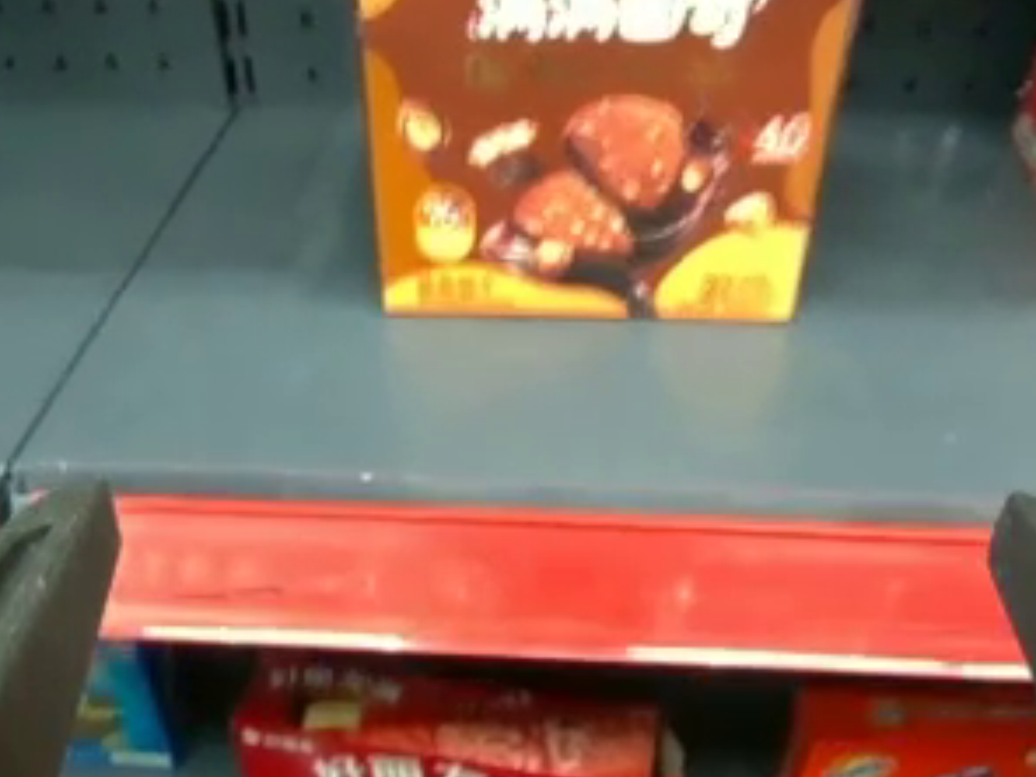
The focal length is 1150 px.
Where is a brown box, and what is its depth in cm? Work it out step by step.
Position in the image: (600, 61)
Edges: (369, 124), (831, 124)
Size in the image = 831 - 369 = 462 px
Real size ≈ 13.7 cm
Distance = focal length * real size / size in the image = 1150 * 13.7 / 462 = 34.1 cm
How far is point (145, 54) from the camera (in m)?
0.551
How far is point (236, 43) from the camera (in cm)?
54.5
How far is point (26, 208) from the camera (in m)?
0.463
